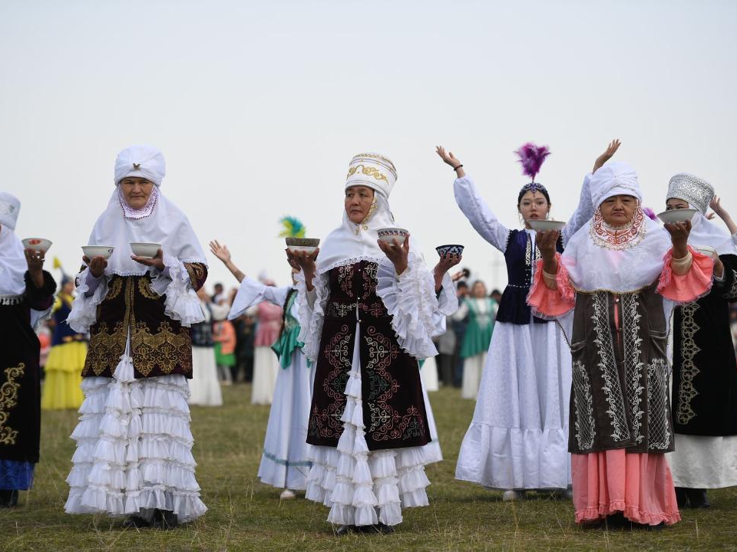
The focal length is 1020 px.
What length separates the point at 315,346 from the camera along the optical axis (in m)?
6.96

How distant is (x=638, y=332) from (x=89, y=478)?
143 inches

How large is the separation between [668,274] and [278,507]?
3.71m

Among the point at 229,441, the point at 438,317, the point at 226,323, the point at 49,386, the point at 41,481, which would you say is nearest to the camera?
the point at 438,317

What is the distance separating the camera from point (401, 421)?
6.56 metres

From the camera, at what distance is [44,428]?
50.0ft

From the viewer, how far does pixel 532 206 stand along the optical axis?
8.58 m

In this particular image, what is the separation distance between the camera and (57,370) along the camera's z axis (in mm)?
19155

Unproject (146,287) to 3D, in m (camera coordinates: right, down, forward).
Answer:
(-1.52, 0.08, 6.98)

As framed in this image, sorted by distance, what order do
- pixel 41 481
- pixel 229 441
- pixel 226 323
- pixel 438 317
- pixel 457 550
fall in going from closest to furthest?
pixel 457 550
pixel 438 317
pixel 41 481
pixel 229 441
pixel 226 323

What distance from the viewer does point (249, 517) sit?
758 cm

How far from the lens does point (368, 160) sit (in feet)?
22.6

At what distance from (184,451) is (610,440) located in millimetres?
2800

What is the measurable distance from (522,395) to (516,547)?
256 centimetres

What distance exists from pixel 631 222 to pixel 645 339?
76cm

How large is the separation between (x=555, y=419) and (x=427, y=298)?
2233mm

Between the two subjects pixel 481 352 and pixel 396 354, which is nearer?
pixel 396 354

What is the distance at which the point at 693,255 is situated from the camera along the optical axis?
6.35 m

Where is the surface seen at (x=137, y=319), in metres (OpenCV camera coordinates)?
(-1.57, 0.30, 6.96)

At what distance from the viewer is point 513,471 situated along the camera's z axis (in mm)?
8179

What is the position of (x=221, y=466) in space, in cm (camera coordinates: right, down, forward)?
(-159, 207, 1106)

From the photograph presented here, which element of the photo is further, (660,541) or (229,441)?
(229,441)

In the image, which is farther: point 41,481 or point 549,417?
point 41,481
